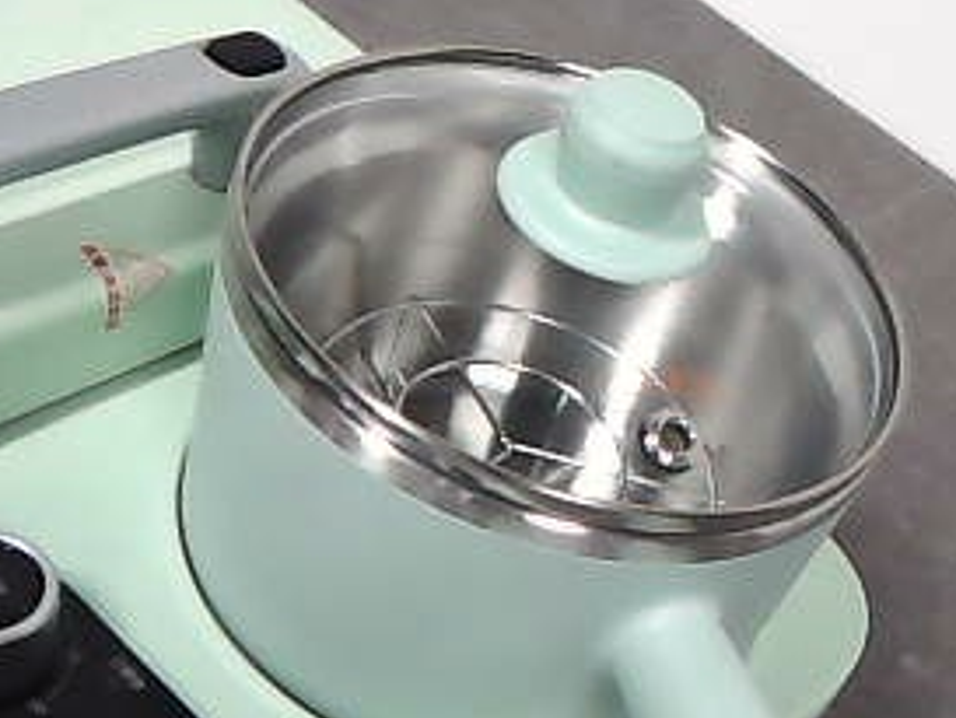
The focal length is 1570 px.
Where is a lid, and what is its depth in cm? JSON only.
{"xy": [705, 373], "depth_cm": 39.4}
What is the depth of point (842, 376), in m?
0.37
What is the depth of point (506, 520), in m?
0.31
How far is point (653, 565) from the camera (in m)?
0.32
